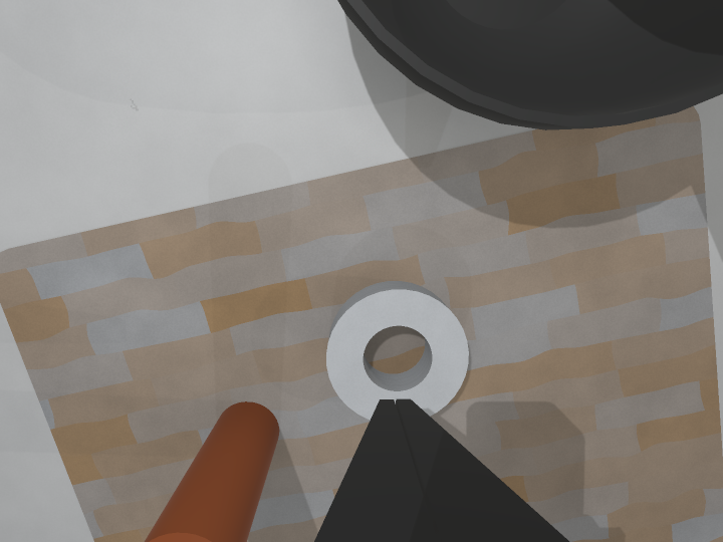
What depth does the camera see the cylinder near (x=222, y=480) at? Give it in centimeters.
Around 15.4 centimeters.
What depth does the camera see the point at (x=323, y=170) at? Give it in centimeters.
Around 19.1 centimeters.
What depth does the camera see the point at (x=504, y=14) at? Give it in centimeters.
Around 17.7 centimeters.
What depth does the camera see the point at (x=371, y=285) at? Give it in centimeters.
Around 20.1 centimeters.
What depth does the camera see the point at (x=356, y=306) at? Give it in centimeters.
Around 18.3 centimeters.
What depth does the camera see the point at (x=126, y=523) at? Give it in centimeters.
Around 22.2 centimeters.
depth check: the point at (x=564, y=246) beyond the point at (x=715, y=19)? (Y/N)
Y
